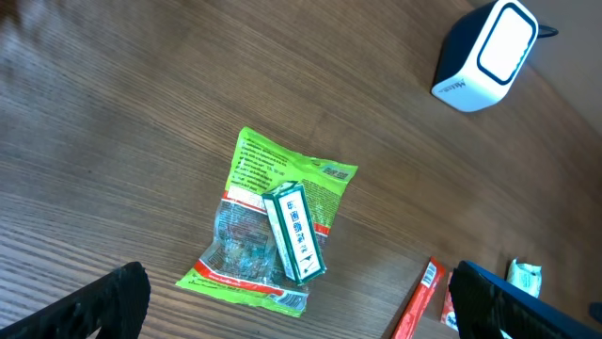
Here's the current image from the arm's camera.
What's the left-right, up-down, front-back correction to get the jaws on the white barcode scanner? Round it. To get to the white barcode scanner: 23 cm right, 5 cm up and 33 cm forward.
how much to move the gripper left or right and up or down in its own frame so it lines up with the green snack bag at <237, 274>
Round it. To center the green snack bag at <237, 274> on the tool axis, the gripper moves 6 cm left and 14 cm down.
